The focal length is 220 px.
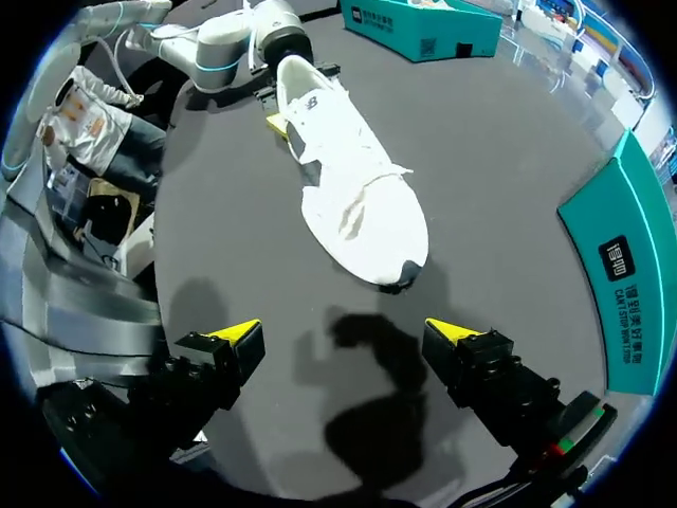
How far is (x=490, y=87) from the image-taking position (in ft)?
0.99

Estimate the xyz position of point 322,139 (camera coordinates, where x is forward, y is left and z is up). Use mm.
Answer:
(197, 20, 99)

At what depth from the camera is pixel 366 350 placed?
211 millimetres

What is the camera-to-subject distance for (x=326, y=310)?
230mm

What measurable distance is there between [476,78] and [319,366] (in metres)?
0.58

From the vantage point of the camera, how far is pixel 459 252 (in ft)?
0.74

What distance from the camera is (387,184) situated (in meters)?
0.18

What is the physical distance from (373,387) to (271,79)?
44.8 centimetres

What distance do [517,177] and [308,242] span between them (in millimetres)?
303

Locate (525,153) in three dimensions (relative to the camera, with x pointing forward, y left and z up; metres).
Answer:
(0.246, -0.287, 0.141)

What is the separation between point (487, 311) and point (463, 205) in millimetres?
126

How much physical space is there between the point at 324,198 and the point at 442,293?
0.15m

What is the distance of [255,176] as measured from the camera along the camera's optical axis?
0.996 ft

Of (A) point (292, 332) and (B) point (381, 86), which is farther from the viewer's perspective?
(B) point (381, 86)

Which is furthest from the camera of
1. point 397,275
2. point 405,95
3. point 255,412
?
point 405,95

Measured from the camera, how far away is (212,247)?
27.9 centimetres

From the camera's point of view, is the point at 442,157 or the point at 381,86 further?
the point at 381,86

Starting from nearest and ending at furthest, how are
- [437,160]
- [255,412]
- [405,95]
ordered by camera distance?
[255,412], [437,160], [405,95]

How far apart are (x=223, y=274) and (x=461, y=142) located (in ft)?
1.24

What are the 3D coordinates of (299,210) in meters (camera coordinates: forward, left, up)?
(0.272, 0.053, 0.041)

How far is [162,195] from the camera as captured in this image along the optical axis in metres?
0.34

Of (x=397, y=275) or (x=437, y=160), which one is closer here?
(x=397, y=275)

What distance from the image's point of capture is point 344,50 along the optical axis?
40.4 centimetres
